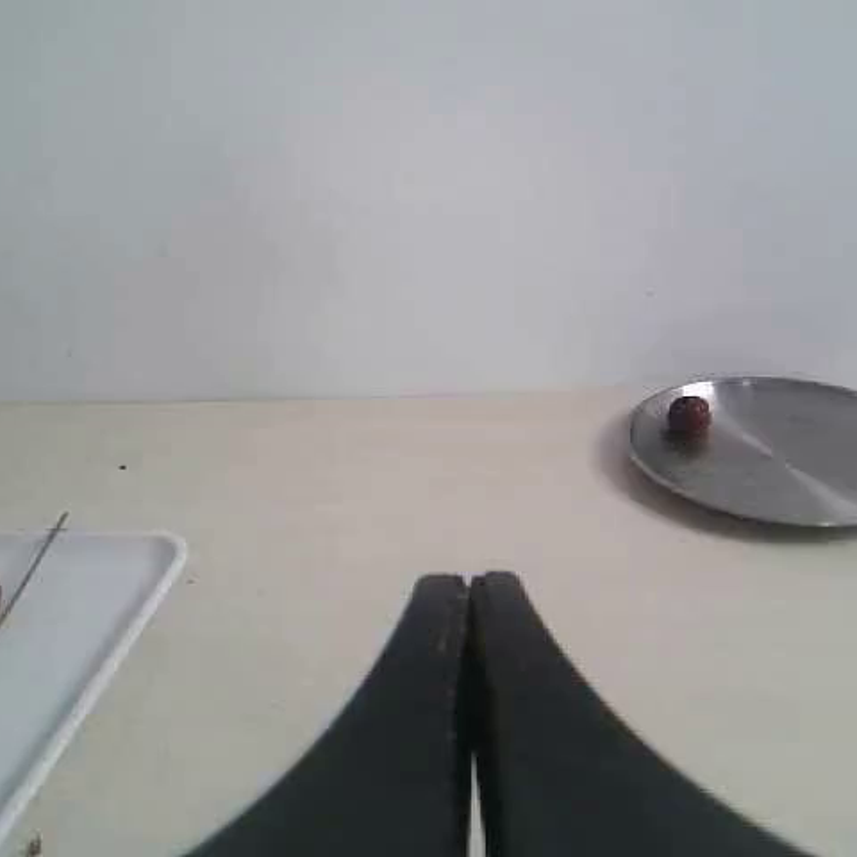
What's the straight-line gap from fingertip to the tray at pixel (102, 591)? Round it. Spell it out.
Forty-two centimetres
